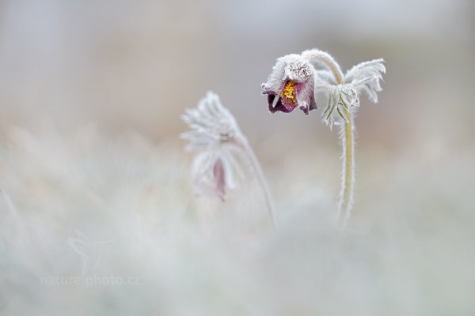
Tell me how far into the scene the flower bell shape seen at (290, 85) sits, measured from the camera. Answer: 44.0 cm
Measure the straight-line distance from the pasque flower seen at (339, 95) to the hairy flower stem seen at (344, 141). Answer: 3.1 cm
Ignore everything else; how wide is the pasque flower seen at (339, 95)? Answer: 5.6 cm
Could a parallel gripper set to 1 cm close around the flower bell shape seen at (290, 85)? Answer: no
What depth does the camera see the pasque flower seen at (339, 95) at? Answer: 44.2 cm
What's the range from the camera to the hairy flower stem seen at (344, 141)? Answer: 46.3 cm
